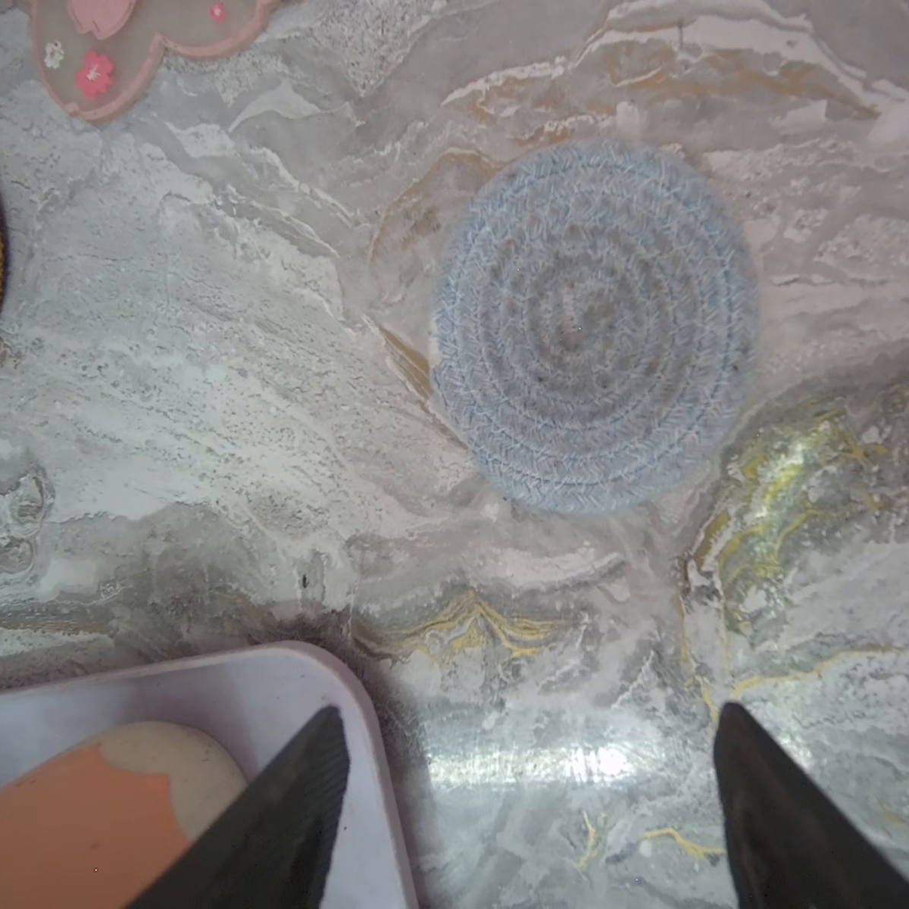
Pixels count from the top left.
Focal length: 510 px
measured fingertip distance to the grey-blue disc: 0.113 meters
